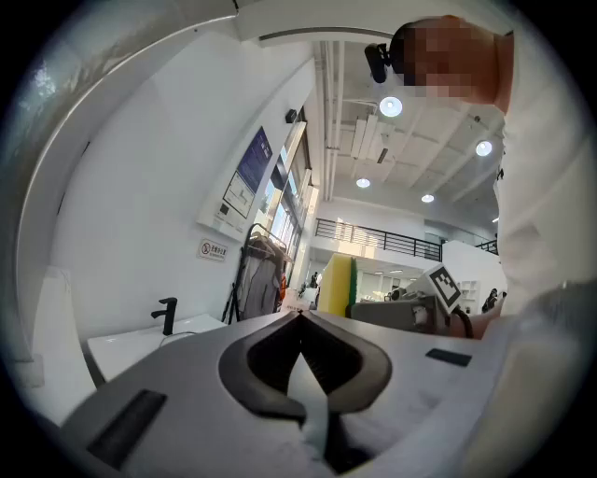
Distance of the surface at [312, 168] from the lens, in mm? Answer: About 4306 mm.
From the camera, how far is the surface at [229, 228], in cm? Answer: The depth is 87.5 cm.
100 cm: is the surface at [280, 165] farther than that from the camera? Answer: Yes.
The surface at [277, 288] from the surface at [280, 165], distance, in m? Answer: About 1.735 m apart.
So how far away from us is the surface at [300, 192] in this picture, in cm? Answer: Looks like 405.4 cm.
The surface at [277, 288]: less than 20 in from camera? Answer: No.
